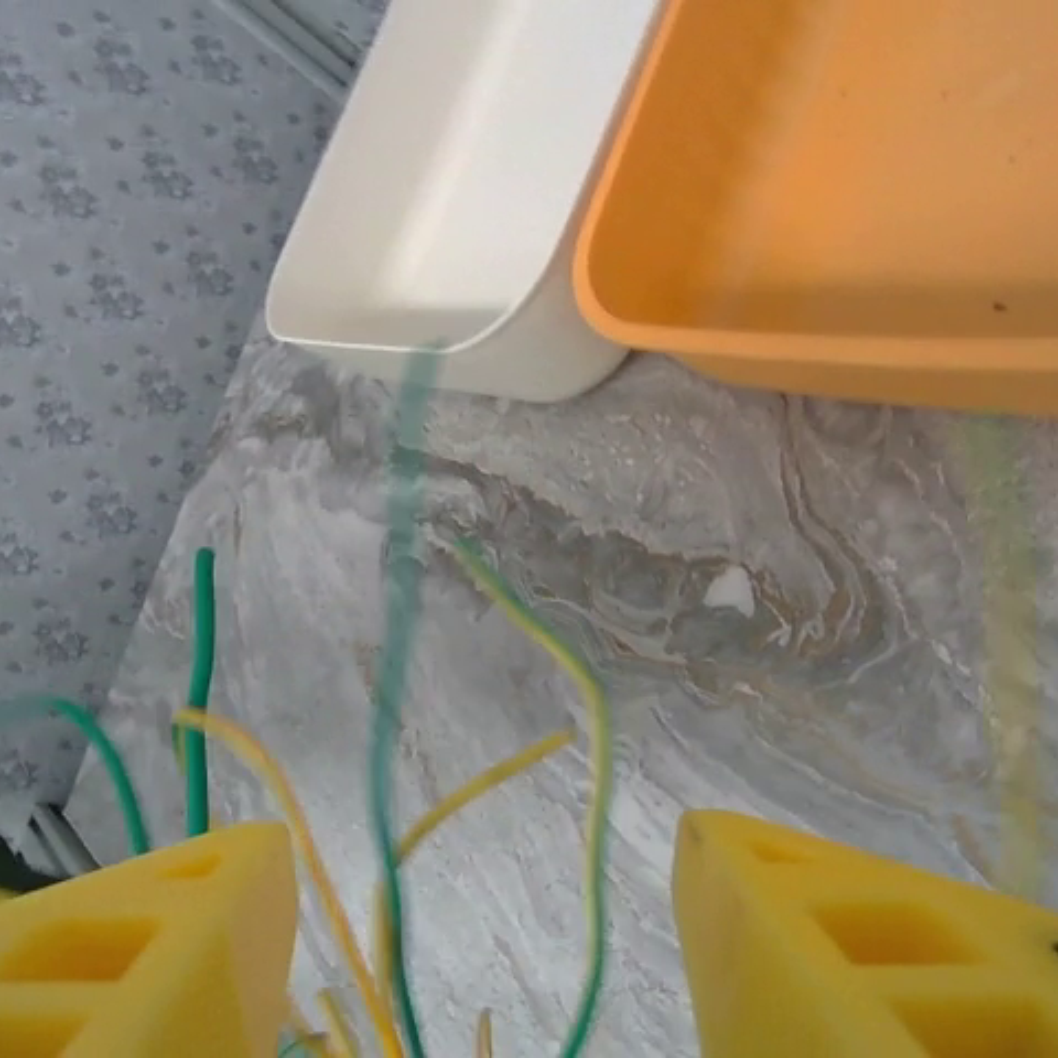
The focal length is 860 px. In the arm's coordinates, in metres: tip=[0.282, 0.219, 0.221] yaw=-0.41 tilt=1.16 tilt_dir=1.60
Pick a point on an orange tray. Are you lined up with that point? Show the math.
Orange tray: pixel (860, 199)
Spot straight below the gripper: (1046, 950)
Offset right in the picture ≈ 0.022 m, after correcting for the viewing angle (in raw pixels, the point is left of the landing spot)
Offset up in the picture ≈ 0.258 m
Picture right, in the arm's axes = (cos(yaw), sin(yaw)) = (cos(-0.41), sin(-0.41)) = (0.917, -0.399)
Picture up, in the arm's axes = (-sin(yaw), cos(yaw)) = (0.399, 0.917)
Move = offset right × picture right + offset up × picture up = 0.022 × (0.917, -0.399) + 0.258 × (0.399, 0.917) = (0.123, 0.228) m
New position = tip + move = (0.282, 0.219) + (0.123, 0.228) = (0.405, 0.447) m
Length of the move = √(0.123² + 0.228²) = 0.259 m
Lined up (within 0.02 m)? 0.259 ≥ 0.02, so no
